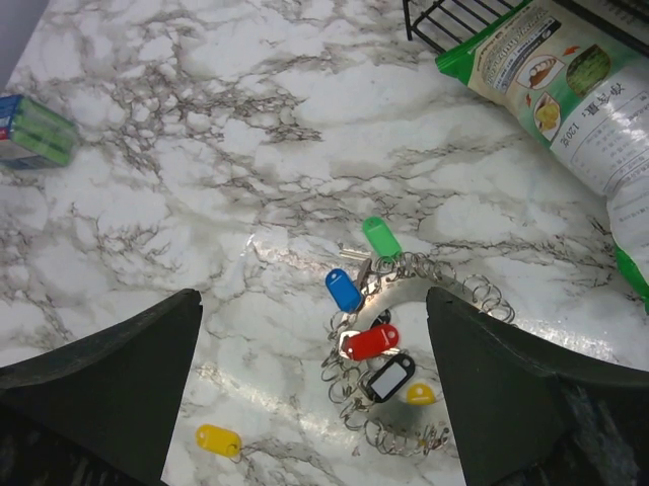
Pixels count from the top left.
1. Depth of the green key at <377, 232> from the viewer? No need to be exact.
375 mm
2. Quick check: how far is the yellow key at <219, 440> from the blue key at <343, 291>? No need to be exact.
185 mm
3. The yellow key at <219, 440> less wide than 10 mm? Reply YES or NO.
NO
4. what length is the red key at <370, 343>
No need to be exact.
49 mm
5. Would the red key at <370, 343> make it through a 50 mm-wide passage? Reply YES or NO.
YES
